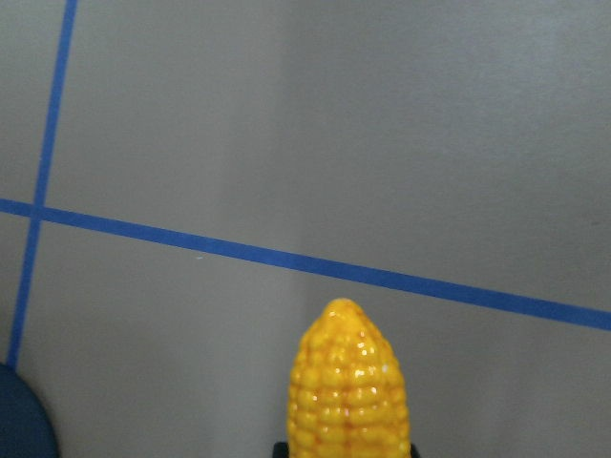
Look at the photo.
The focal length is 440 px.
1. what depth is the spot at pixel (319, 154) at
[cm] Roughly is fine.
It's about 28 cm away.
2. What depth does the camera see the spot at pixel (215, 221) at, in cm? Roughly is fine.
It's about 29 cm away.
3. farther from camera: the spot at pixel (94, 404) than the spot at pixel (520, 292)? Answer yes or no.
yes
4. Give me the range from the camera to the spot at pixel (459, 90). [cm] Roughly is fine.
The camera is 26 cm from the spot at pixel (459, 90).
